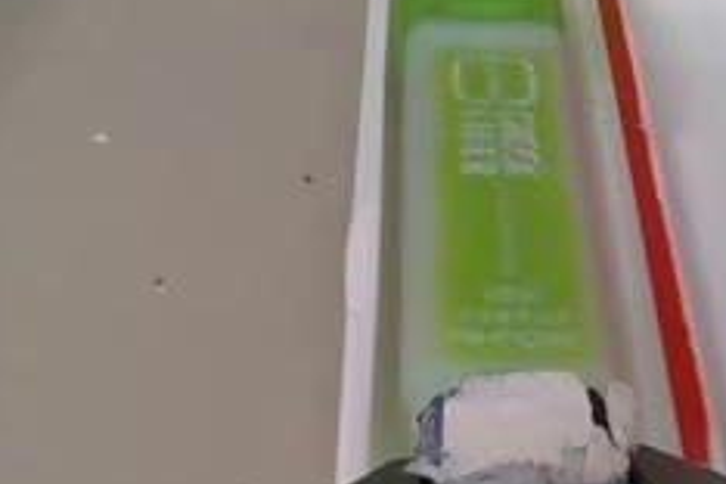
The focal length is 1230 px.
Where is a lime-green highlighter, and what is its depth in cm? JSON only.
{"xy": [501, 296], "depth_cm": 14.8}
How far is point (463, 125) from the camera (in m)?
0.171
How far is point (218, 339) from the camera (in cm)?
16.6
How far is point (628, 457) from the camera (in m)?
0.089
